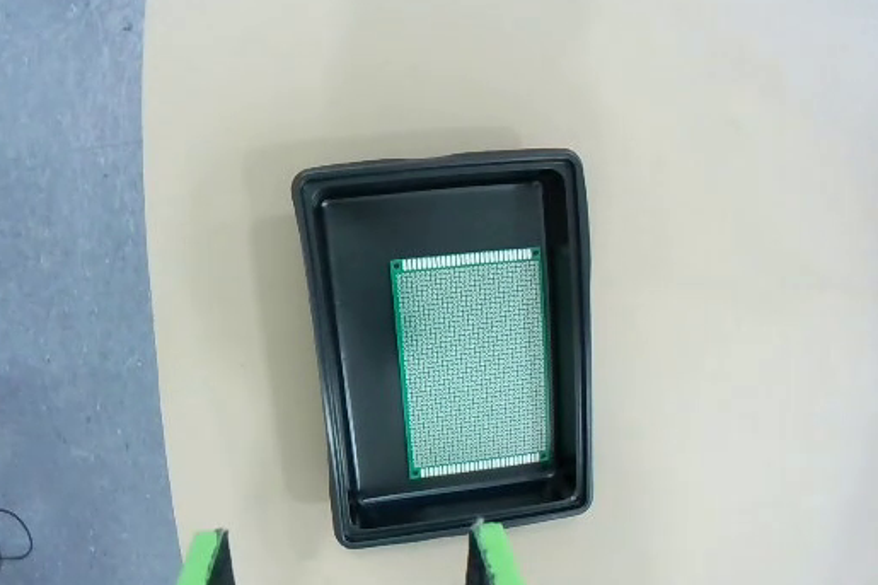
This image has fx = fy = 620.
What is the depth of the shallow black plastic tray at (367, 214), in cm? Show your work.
Physical span ≈ 13.3 cm
Opposite edges: (320, 359), (589, 326)
Span in pixels = √((589 - 320)² + (359 - 326)²) = 271 px
Distance = focal length × physical span / span in pixels = 620 × 13.3 / 271 = 30.4 cm
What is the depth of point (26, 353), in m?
1.190
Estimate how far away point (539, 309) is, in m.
0.313
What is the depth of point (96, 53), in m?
1.046
